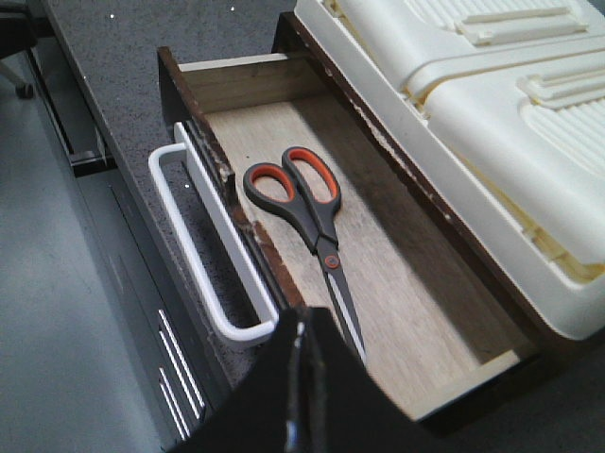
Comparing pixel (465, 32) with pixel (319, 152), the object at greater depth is pixel (319, 152).
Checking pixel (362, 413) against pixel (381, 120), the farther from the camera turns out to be pixel (381, 120).
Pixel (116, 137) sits 0.547 metres from the camera.
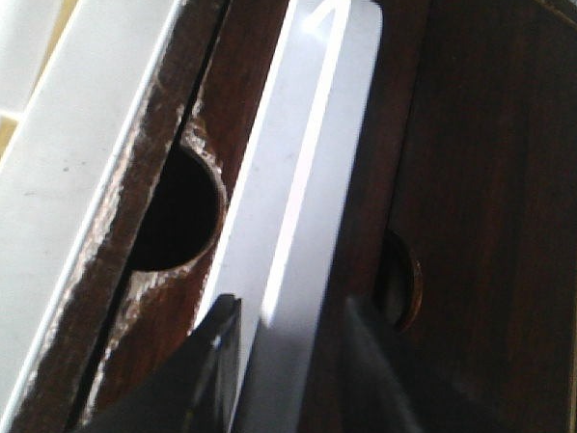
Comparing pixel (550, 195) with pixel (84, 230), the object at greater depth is pixel (550, 195).
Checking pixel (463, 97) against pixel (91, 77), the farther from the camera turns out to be pixel (463, 97).
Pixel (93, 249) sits 0.133 metres from the camera.
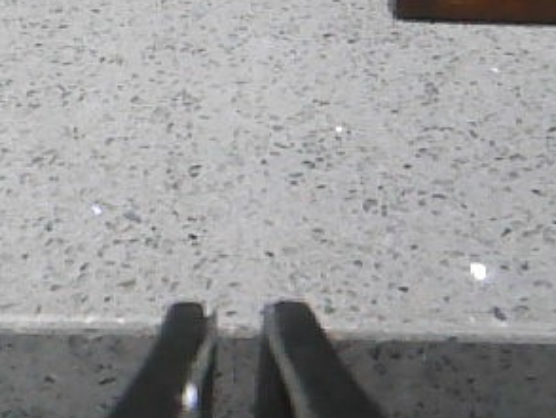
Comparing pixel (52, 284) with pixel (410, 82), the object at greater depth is pixel (410, 82).
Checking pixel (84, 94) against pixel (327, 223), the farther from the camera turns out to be pixel (84, 94).
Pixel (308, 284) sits 0.199 metres from the camera.
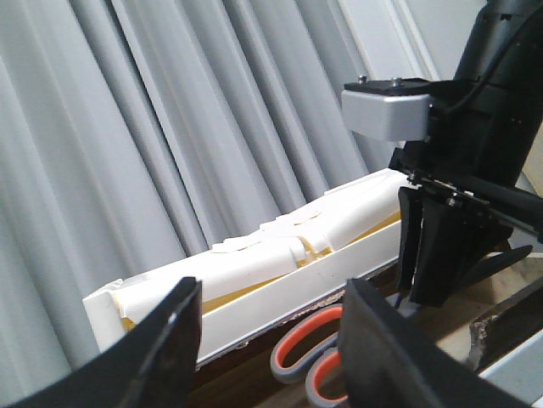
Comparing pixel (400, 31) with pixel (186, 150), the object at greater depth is pixel (400, 31).
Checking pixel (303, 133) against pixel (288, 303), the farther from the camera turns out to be pixel (303, 133).
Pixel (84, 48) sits 0.802 metres from the camera.
